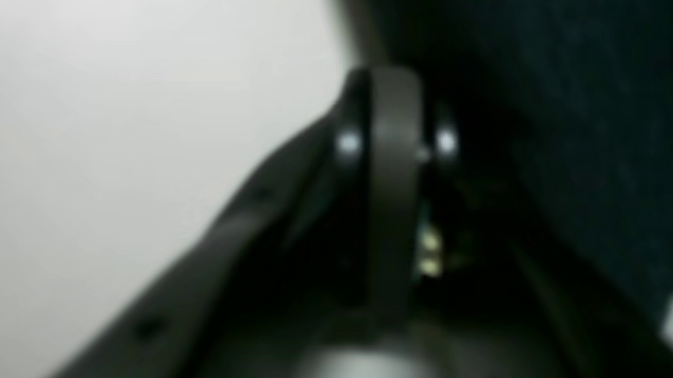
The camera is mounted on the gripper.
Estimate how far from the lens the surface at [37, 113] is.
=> 0.097 m
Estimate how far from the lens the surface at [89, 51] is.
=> 0.098 m
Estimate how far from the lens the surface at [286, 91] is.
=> 0.108 m
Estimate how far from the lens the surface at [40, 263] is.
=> 0.100 m
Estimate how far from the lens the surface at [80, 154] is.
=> 0.100 m
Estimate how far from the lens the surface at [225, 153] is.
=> 0.107 m
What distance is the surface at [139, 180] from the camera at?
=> 0.103 m
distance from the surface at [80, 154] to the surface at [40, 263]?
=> 0.019 m
